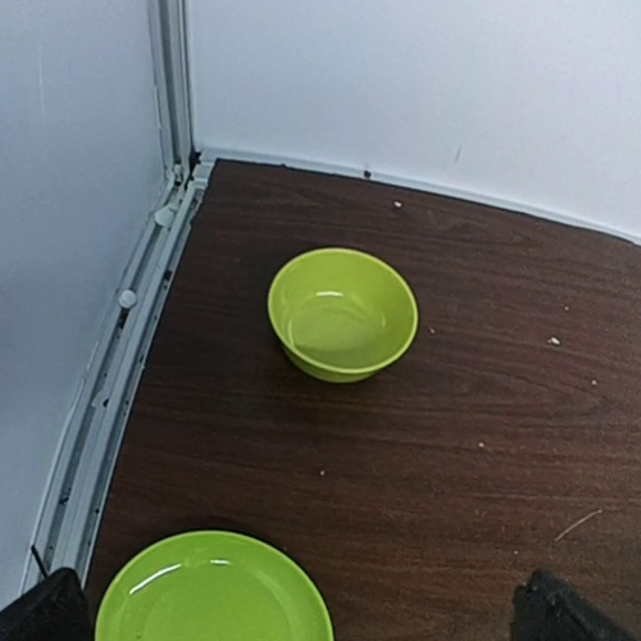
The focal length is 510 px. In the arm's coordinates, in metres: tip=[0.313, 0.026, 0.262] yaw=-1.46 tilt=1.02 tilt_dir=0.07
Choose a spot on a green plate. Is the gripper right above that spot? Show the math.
Green plate: pixel (211, 611)
Where the gripper would land: (272, 634)
Offset right in the picture ~ -0.040 m
Offset up in the picture ~ 0.013 m
Picture right, in the arm's axes = (cos(yaw), sin(yaw)) = (cos(-1.46), sin(-1.46)) = (0.111, -0.994)
Picture up, in the arm's axes = (-sin(yaw), cos(yaw)) = (0.994, 0.111)
Move = offset right * picture right + offset up * picture up = -0.040 * (0.111, -0.994) + 0.013 * (0.994, 0.111) = (0.008, 0.041) m
Goal = tip + move = (0.313, 0.026) + (0.008, 0.041) = (0.321, 0.067) m
Distance to move = sqrt(0.008**2 + 0.041**2) = 0.042 m
Lined up (within 0.02 m)? 0.042 >= 0.02, so no
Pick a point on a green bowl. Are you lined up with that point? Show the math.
Green bowl: pixel (342, 310)
Where the gripper would land: (272, 634)
Offset right in the picture ~ 0.050 m
Offset up in the picture ~ 0.252 m
Picture right, in the arm's axes = (cos(yaw), sin(yaw)) = (cos(-1.46), sin(-1.46)) = (0.111, -0.994)
Picture up, in the arm's axes = (-sin(yaw), cos(yaw)) = (0.994, 0.111)
Move = offset right * picture right + offset up * picture up = 0.050 * (0.111, -0.994) + 0.252 * (0.994, 0.111) = (0.256, -0.022) m
Goal = tip + move = (0.313, 0.026) + (0.256, -0.022) = (0.569, 0.004) m
Distance to move = sqrt(0.256**2 + (-0.022)**2) = 0.257 m
Lined up (within 0.02 m)? 0.257 >= 0.02, so no
